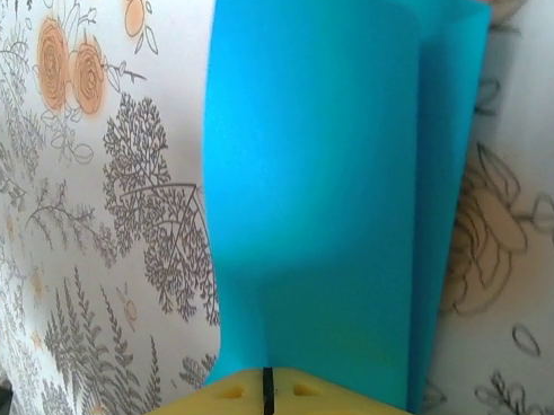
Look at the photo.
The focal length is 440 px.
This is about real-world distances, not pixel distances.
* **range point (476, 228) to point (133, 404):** 16 cm
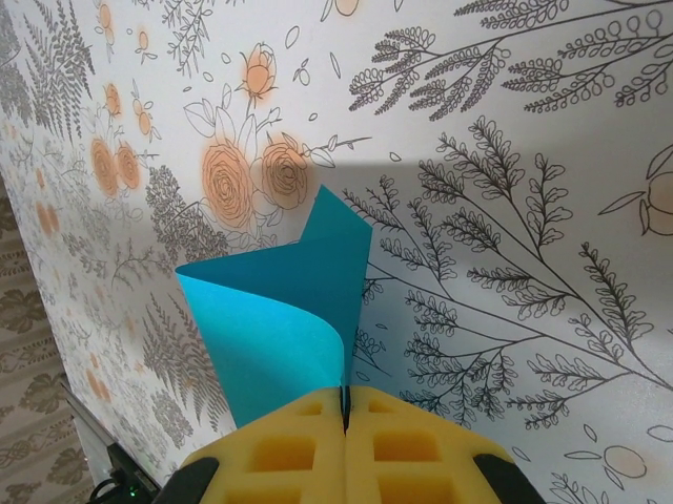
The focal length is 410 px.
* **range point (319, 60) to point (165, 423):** 33 cm
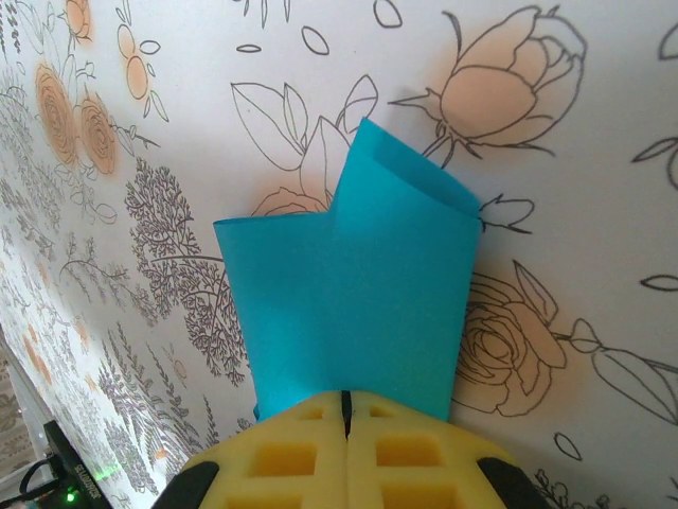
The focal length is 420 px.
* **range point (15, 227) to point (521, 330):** 34 cm
